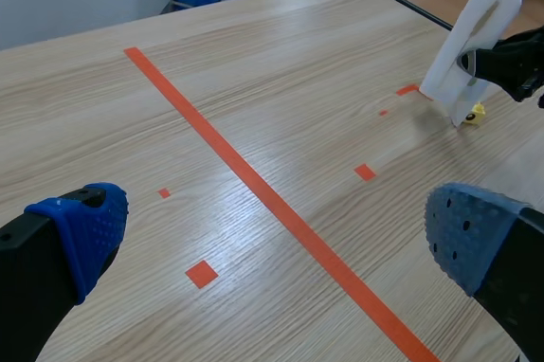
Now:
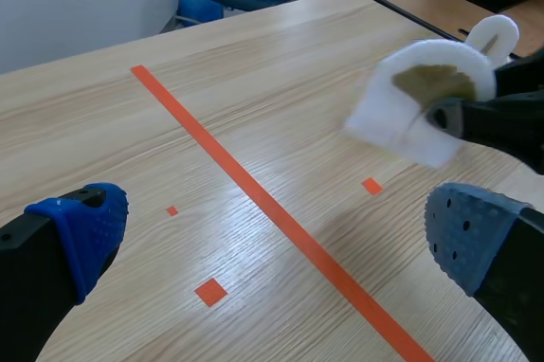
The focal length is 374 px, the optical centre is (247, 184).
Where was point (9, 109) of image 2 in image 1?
[0, 88]
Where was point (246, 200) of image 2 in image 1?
[239, 183]
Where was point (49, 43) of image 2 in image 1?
[42, 25]
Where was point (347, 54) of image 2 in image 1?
[344, 41]
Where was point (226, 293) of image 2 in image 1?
[216, 275]
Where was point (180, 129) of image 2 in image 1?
[174, 112]
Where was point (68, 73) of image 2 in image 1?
[60, 53]
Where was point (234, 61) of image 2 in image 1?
[230, 45]
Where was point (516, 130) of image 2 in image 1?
moved
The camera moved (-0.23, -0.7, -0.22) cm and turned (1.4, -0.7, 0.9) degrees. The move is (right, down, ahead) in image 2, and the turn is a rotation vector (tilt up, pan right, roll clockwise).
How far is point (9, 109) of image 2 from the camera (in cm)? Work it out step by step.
Same point in image 1: (0, 88)
Lens distortion: small
Without the rotation = (0, 88) rotated by (-1.4, 0.7, -0.9) degrees = (7, 102)
Disparity in y = 102 - 109 = -7 px, too small to triangulate
Estimated depth ≈ 42.2 cm
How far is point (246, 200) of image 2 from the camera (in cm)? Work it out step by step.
Same point in image 1: (239, 183)
Lens distortion: small
Without the rotation = (239, 183) rotated by (-1.4, 0.7, -0.9) degrees = (244, 192)
Disparity in y = 192 - 200 = -8 px, too small to triangulate
Estimated depth ≈ 37.9 cm
